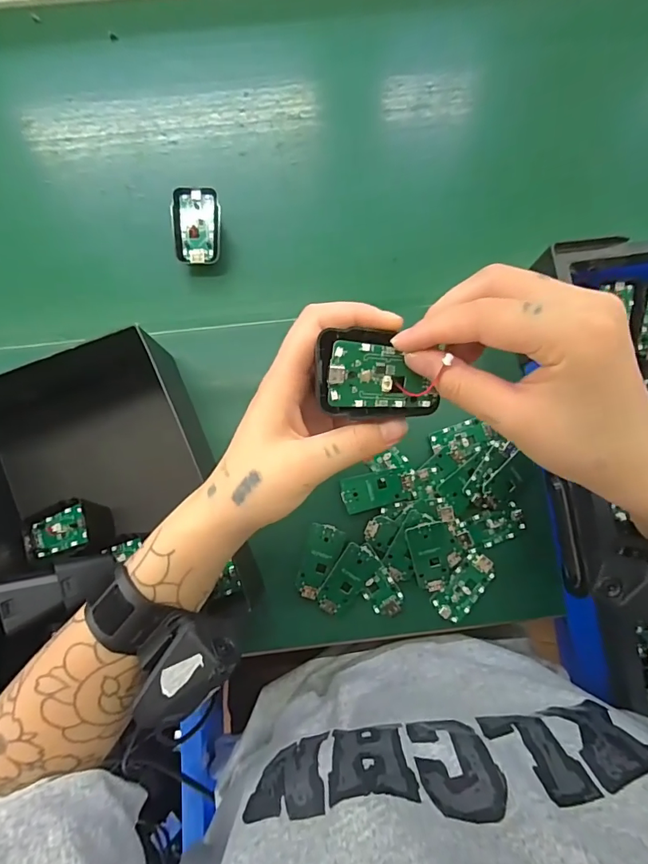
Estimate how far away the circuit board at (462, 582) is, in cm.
40.6
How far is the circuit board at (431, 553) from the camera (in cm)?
39.8
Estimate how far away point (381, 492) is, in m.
0.405
